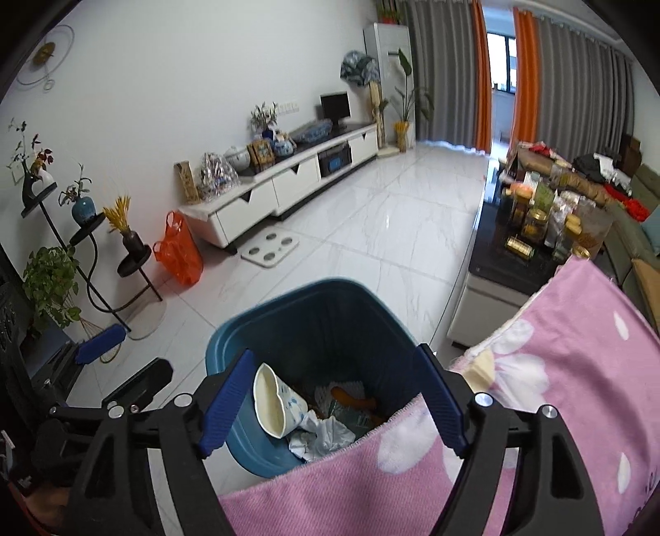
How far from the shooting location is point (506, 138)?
2.184 meters

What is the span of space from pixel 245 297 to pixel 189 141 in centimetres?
100.2

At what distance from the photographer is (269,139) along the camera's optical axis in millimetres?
1459

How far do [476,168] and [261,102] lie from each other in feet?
6.863

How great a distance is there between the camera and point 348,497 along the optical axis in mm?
104

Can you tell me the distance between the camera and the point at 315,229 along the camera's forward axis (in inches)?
60.55

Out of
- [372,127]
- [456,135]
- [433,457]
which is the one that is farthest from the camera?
[456,135]

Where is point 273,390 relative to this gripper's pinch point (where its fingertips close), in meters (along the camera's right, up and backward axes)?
(-0.062, -0.072, -0.115)

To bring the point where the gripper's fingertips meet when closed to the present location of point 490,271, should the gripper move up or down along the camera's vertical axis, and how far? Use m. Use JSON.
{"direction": "up", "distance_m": 0.082}

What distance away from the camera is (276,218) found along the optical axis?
1.686m

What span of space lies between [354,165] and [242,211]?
1205 millimetres

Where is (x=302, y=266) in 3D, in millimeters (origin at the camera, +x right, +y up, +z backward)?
(-158, 109, -1318)

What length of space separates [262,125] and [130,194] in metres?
0.990

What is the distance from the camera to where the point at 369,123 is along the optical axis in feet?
7.263

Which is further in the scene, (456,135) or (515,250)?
(456,135)

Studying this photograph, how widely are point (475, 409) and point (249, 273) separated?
4.426ft

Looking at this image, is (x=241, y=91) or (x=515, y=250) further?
(x=241, y=91)

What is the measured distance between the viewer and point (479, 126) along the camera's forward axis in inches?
85.80

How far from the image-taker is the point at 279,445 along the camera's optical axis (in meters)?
0.231

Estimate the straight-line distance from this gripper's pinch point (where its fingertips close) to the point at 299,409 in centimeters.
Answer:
16.9

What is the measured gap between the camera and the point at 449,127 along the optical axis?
2417 mm

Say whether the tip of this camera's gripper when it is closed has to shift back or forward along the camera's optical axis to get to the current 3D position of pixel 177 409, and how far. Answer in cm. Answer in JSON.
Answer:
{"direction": "back", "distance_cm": 6.3}

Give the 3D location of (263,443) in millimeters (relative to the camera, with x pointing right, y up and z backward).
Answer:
(-61, -139, -189)

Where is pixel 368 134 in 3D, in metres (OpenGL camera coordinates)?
(0.344, 1.466, -2.096)

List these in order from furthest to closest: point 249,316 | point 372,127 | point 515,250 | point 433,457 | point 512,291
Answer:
point 372,127 → point 515,250 → point 512,291 → point 249,316 → point 433,457

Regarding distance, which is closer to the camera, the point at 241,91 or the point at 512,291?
the point at 512,291

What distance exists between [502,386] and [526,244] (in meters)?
0.787
